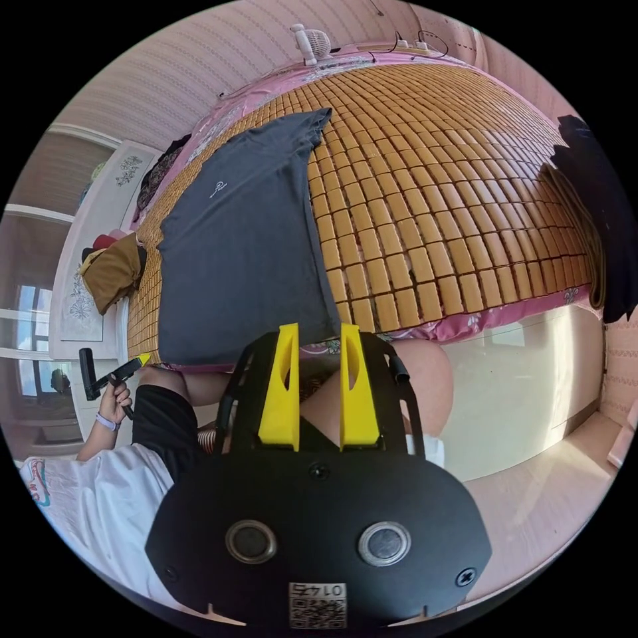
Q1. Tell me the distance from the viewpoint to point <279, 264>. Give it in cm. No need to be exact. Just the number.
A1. 25

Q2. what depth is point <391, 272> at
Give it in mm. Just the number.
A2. 193

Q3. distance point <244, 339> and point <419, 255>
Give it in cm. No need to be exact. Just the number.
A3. 26

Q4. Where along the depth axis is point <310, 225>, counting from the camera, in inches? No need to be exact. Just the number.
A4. 9

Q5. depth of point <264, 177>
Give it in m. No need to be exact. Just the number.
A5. 0.28

